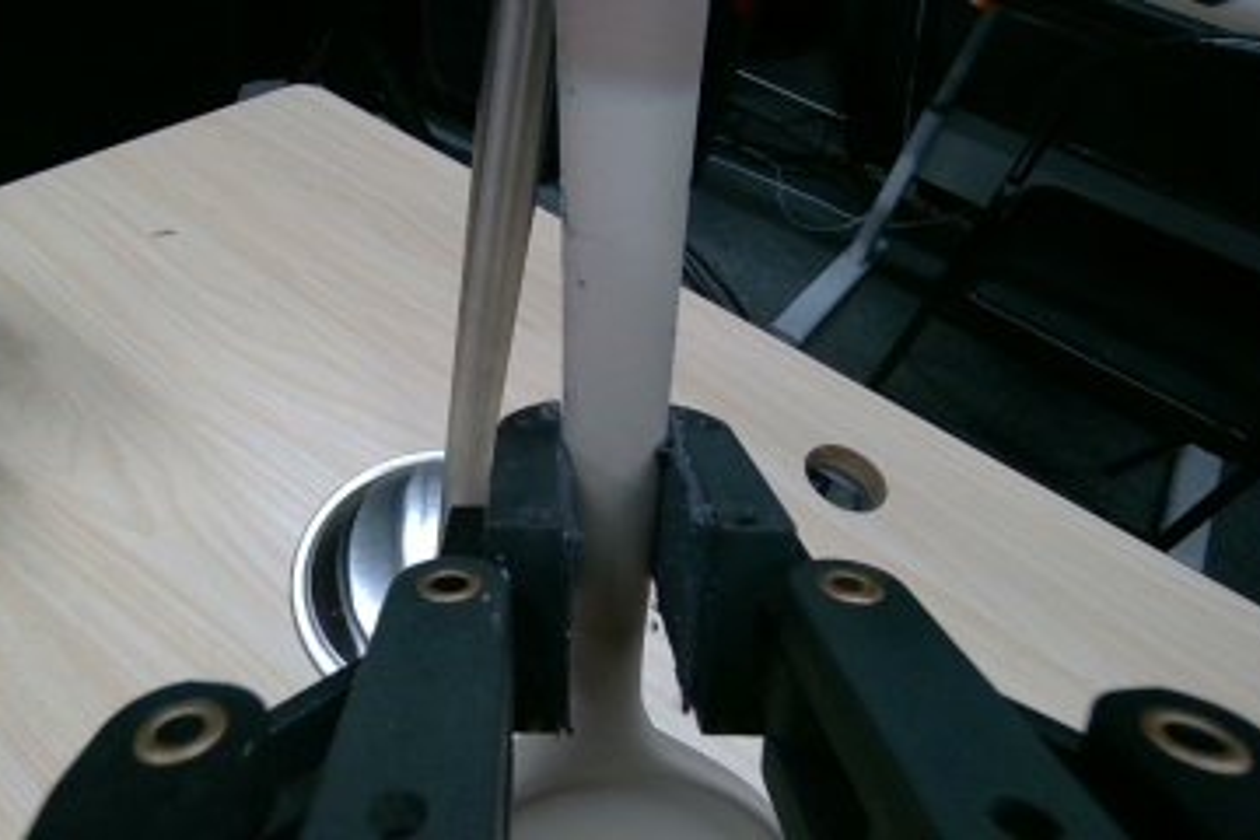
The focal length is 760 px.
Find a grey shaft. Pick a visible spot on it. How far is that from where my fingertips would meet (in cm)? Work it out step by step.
Where the fingertips would meet: at (601, 463), depth ~ 11.2 cm
Grey shaft: at (519, 61), depth ~ 19.1 cm
Forward = object depth - fingertip depth = 19.1 - 11.2 = 7.9 cm
Right of the fingertips ~ -1.4 cm
Down from the fingertips ~ -9.7 cm
Straight-line distance = sqrt(forward**2 + right**2 + down**2) = sqrt(7.9**2 + (-1.4)**2 + (-9.7)**2) = 12.6 cm
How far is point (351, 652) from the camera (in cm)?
32.9
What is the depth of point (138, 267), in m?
0.475
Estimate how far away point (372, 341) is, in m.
0.462
